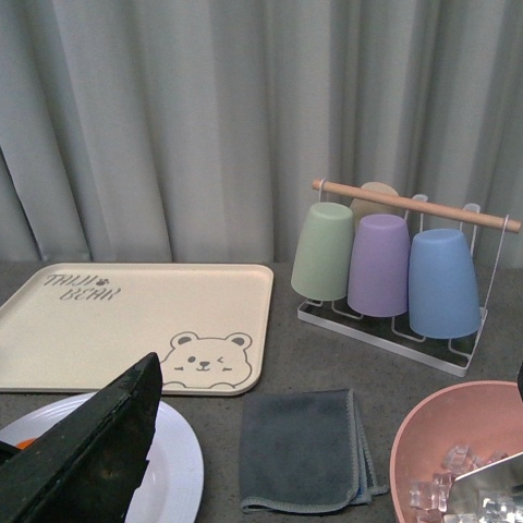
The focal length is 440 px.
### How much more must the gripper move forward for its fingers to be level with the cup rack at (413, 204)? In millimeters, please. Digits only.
408

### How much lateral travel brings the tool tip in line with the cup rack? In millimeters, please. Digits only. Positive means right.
130

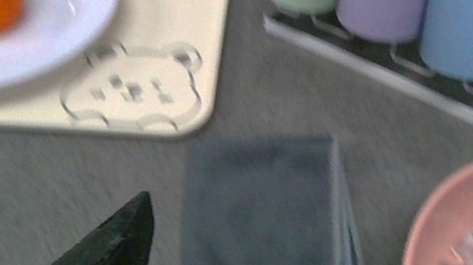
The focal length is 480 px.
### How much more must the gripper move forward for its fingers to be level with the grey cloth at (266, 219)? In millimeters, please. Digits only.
179

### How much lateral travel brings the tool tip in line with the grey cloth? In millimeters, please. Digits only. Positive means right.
-23

